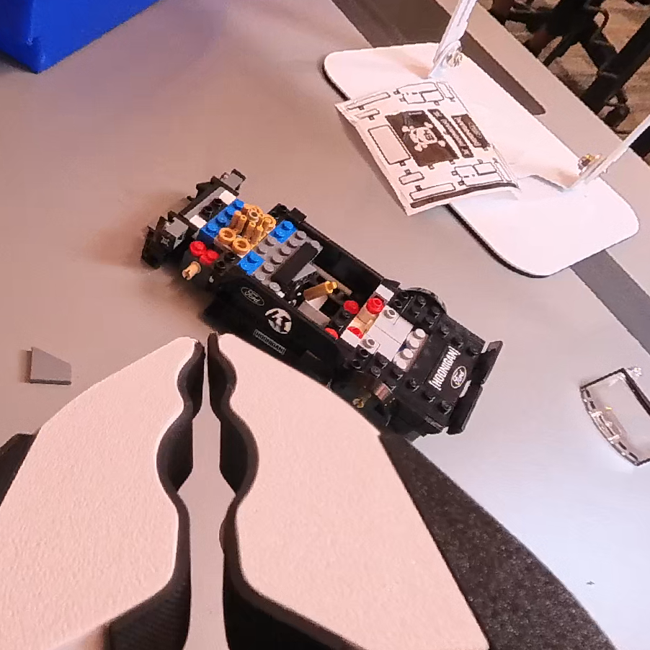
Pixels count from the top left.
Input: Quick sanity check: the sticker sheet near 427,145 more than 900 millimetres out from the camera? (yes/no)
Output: No
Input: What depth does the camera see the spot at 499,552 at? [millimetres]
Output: 79 millimetres
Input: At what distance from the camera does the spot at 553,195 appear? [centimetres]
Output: 46.5 centimetres
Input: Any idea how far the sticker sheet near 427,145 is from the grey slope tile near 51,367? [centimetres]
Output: 29.4 centimetres
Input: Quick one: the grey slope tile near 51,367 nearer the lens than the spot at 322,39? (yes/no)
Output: Yes
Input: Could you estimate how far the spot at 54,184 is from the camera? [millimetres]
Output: 273 millimetres
